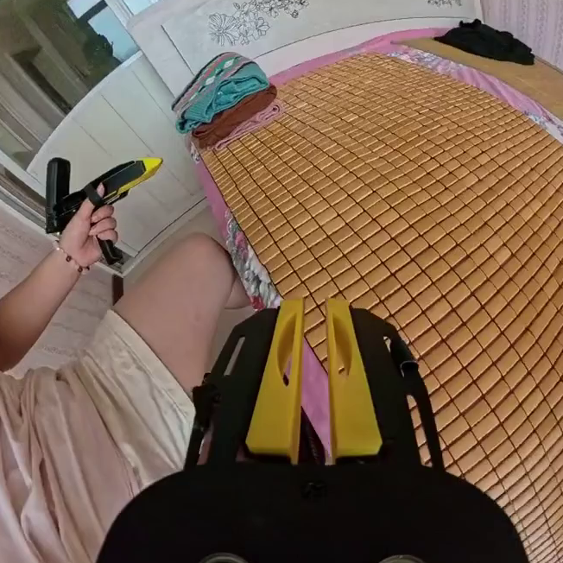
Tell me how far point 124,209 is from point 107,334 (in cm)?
122.0

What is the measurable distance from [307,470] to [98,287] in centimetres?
167.7

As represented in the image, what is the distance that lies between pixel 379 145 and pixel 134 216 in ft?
4.556

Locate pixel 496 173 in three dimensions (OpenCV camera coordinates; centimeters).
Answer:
(42.9, -23.6, 34.6)

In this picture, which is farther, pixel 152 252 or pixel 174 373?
pixel 152 252

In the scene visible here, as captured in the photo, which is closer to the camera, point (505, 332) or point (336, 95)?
point (505, 332)

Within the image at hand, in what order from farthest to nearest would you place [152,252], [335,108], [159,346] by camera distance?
[152,252] > [335,108] > [159,346]

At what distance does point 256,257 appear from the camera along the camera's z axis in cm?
44.7

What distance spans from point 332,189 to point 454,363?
14.55 inches

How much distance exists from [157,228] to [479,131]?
1.635 meters

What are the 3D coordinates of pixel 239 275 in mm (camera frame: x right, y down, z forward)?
(-85, -14, 488)

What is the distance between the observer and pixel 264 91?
575mm

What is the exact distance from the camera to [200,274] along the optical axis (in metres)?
0.436

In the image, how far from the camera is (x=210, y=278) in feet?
1.460

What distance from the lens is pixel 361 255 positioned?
14.53 inches

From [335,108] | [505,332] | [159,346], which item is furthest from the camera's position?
[335,108]

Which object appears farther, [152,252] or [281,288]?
[152,252]

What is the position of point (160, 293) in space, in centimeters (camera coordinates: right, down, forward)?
(-20.7, 1.7, 38.9)

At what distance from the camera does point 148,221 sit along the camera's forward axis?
4.526 feet

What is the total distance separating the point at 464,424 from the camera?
22.3 cm

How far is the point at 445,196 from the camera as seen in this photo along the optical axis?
0.361 metres

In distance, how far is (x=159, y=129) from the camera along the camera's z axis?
104.1cm

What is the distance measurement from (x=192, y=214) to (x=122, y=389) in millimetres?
1307
